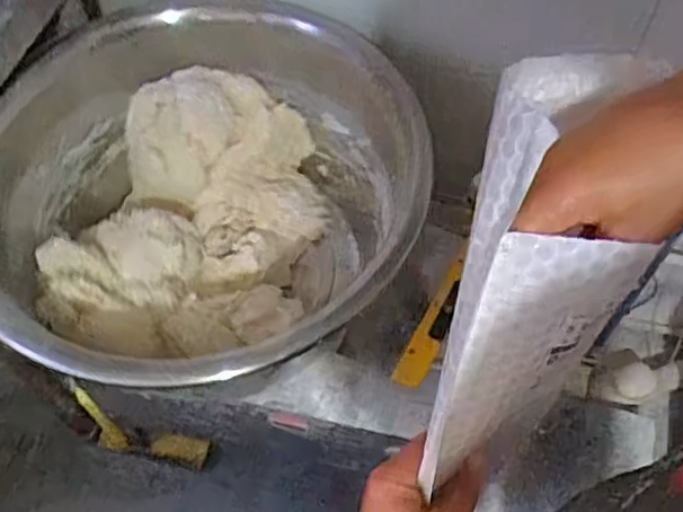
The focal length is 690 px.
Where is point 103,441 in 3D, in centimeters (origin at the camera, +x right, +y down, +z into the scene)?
(-43.9, 34.2, 127.7)

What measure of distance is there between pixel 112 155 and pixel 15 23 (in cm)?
24.3

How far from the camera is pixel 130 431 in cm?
125.3

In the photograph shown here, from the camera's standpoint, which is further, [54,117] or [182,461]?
[182,461]

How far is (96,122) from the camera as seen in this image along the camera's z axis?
1.002 m

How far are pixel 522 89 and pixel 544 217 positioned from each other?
6.3 cm

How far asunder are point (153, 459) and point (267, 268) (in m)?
0.519

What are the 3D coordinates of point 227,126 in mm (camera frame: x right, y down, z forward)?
(-158, -178, 956)

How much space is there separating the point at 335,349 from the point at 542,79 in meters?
0.682

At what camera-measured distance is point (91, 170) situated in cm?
104.0

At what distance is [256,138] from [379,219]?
0.221 m

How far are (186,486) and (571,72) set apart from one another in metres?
1.171

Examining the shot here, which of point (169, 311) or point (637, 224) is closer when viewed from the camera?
point (637, 224)

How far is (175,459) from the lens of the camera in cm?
128.0

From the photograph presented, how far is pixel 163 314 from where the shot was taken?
865 mm

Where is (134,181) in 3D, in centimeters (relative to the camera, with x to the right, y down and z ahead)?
(-30.3, -11.0, 101.5)

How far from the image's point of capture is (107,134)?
3.357 feet

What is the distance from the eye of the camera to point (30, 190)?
0.977 meters

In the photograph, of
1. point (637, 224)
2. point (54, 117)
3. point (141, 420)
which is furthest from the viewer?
point (141, 420)

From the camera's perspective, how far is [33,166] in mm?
970

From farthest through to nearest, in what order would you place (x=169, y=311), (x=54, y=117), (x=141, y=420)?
(x=141, y=420), (x=54, y=117), (x=169, y=311)

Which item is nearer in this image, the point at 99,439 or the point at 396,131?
the point at 396,131

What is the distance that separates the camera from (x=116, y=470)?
128.6 cm
